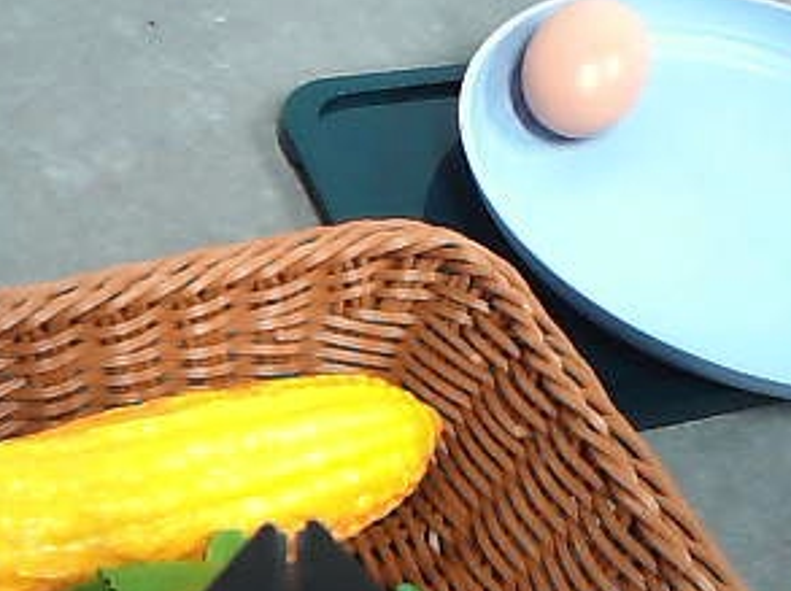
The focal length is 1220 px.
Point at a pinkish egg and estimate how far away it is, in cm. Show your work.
Position in the image: (587, 55)
Opposite edges: (522, 67), (649, 67)
Size in pixels = 649 − 522 = 127 px
Real size ≈ 4.8 cm
Depth = focal length × real size / size in pixels = 1220 × 4.8 / 127 = 46.1 cm
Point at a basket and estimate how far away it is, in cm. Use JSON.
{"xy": [546, 530], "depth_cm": 30.0}
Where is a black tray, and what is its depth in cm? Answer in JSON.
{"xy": [371, 138], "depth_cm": 44.5}
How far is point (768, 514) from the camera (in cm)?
35.9
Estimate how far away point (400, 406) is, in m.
0.307
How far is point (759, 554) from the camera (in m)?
0.349
